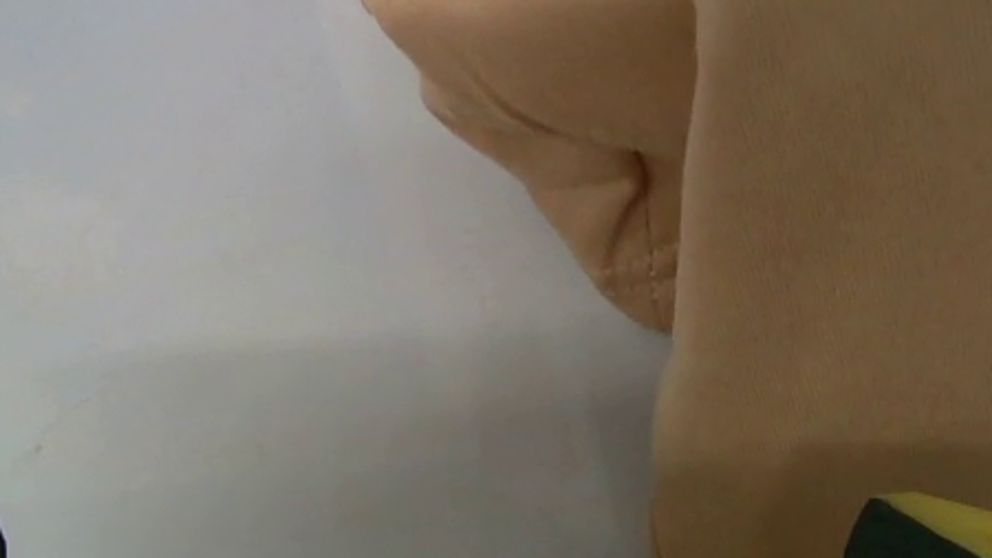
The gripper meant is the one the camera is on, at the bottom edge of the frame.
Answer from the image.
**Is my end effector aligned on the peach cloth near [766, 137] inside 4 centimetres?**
No

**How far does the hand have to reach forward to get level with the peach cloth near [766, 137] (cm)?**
Roughly 1.2 centimetres

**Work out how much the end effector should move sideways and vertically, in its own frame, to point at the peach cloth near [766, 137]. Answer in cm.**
Right by 3.4 centimetres, up by 4.1 centimetres

